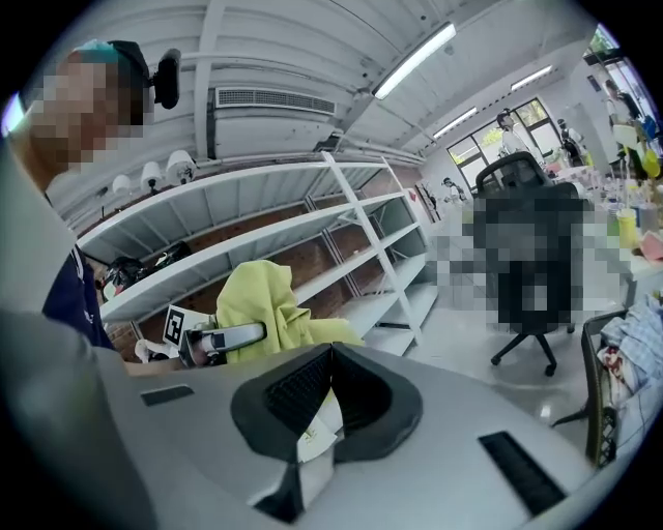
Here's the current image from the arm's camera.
Is pixel (393,128) less than 200 in away from where the picture was taken? Return a boolean.
true
Locate any garment and estimate the distance from the camera (inches).
(271,304), 8.5 in
How much distance lies between pixel (244,153) and pixel (239,221), point to point, in inches? Just the number.
30.4
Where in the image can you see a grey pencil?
not visible
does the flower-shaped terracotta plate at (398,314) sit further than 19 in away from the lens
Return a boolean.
not visible
